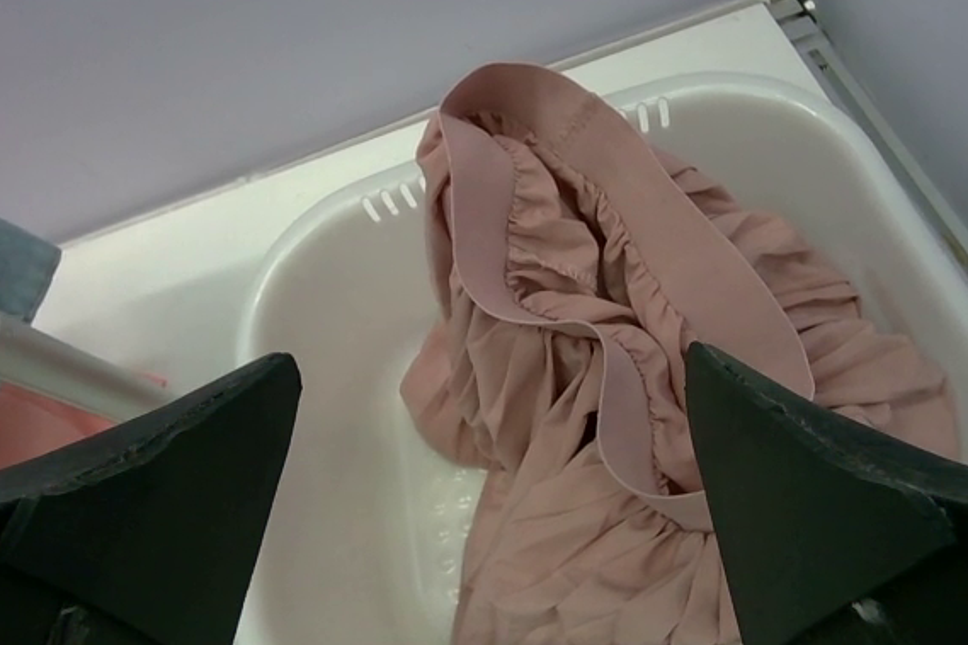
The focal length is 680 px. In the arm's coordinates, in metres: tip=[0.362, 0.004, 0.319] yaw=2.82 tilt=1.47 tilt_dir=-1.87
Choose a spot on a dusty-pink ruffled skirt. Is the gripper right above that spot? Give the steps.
Dusty-pink ruffled skirt: at (645, 445)
Spot straight below the gripper: (603, 539)
Gap right in the picture ≈ 0.023 m
Gap up in the picture ≈ 0.033 m
Picture right, in the arm's axes = (cos(yaw), sin(yaw)) = (cos(2.82), sin(2.82)) = (-0.949, 0.316)
Picture up, in the arm's axes = (-sin(yaw), cos(yaw)) = (-0.316, -0.949)
Move = gap right * picture right + gap up * picture up = 0.023 * (-0.949, 0.316) + 0.033 * (-0.316, -0.949) = (-0.032, -0.024) m
Goal = tip + move = (0.362, 0.004) + (-0.032, -0.024) = (0.330, -0.020) m
Distance to move = sqrt((-0.032)^2 + (-0.024)^2) = 0.040 m
Lined up (within 0.02 m)? 0.040 >= 0.02, so no
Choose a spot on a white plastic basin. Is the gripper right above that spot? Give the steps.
White plastic basin: at (313, 266)
Spot straight below the gripper: (603, 539)
Gap right in the picture ≈ -0.152 m
Gap up in the picture ≈ 0.157 m
Picture right, in the arm's axes = (cos(yaw), sin(yaw)) = (cos(2.82), sin(2.82)) = (-0.949, 0.316)
Picture up, in the arm's axes = (-sin(yaw), cos(yaw)) = (-0.316, -0.949)
Move = gap right * picture right + gap up * picture up = -0.152 * (-0.949, 0.316) + 0.157 * (-0.316, -0.949) = (0.095, -0.197) m
Goal = tip + move = (0.362, 0.004) + (0.095, -0.197) = (0.457, -0.193) m
Distance to move = sqrt(0.095^2 + (-0.197)^2) = 0.219 m
Lined up (within 0.02 m)? 0.219 >= 0.02, so no
